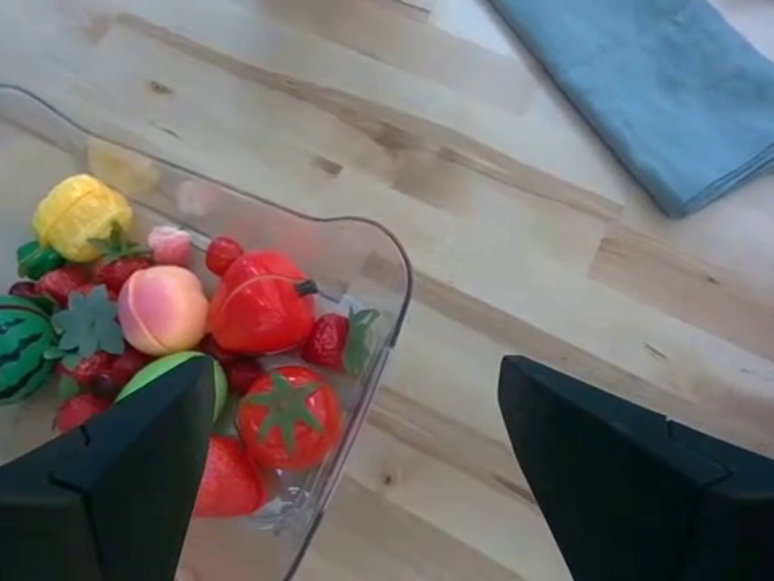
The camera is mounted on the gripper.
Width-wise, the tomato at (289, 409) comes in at 2 inches.
